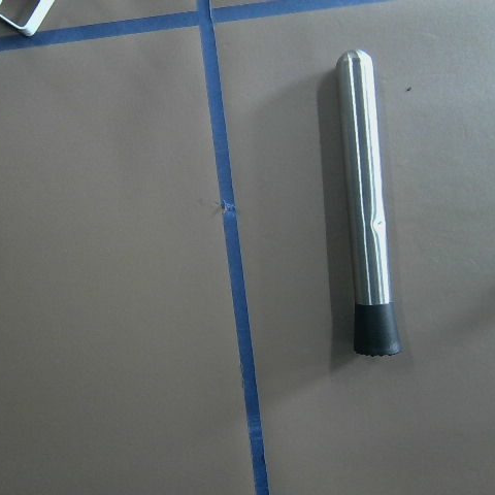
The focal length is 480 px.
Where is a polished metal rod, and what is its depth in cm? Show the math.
Position in the image: (376, 334)
Edge pixels: (358, 49), (378, 355)
Apparent span = sqrt((378 - 358)**2 + (355 - 49)**2) = 307 px
Actual span ~ 20.8 cm
Distance from the camera = focal length * actual span / apparent span = 480 * 20.8 / 307 = 32.5 cm
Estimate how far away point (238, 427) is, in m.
0.358
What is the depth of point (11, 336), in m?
0.352
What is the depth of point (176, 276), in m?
0.349
